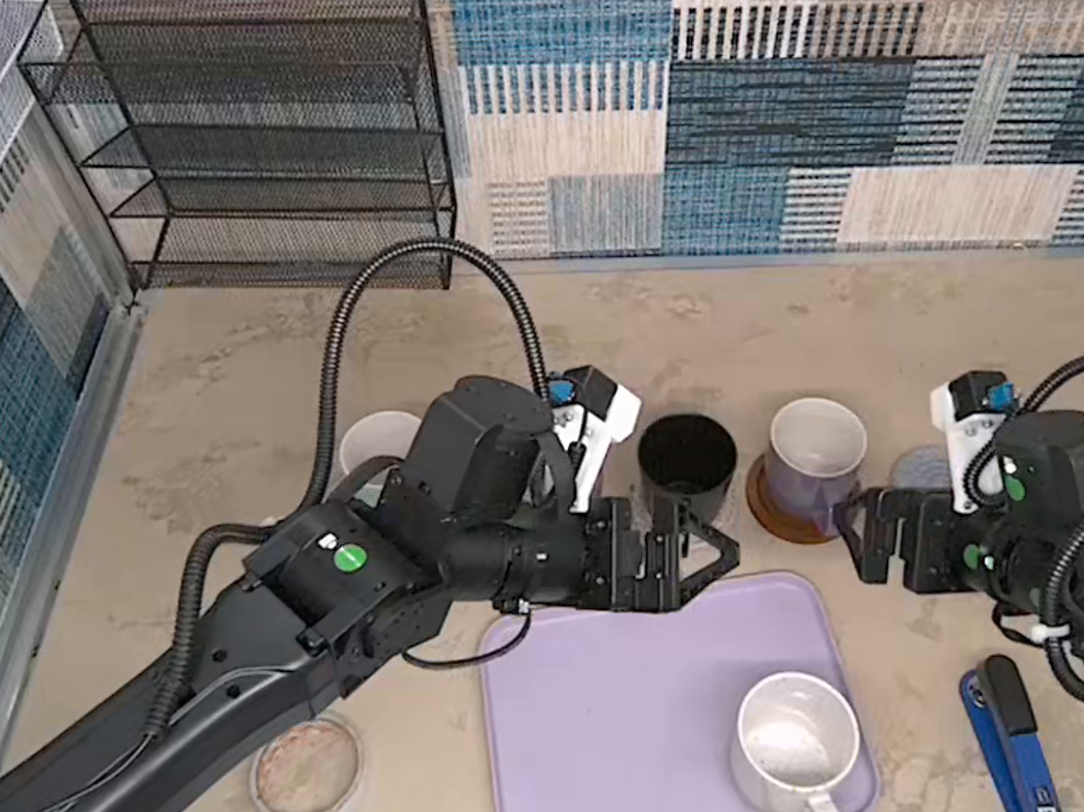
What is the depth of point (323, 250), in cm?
124.5
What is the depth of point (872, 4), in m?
1.029
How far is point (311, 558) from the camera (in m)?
0.515
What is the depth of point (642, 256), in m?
1.269
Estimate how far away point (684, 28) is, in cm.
104.2
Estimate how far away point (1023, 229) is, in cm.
124.4
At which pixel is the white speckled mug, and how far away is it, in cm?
(797, 733), 86.6 cm
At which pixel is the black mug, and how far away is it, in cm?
(676, 443), 94.2 cm
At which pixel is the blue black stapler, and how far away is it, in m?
(1004, 721), 0.848 m
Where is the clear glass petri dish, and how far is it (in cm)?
(311, 780), 86.4 cm
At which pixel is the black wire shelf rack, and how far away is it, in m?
(234, 129), 1.114 m
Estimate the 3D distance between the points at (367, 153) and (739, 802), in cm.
74.7
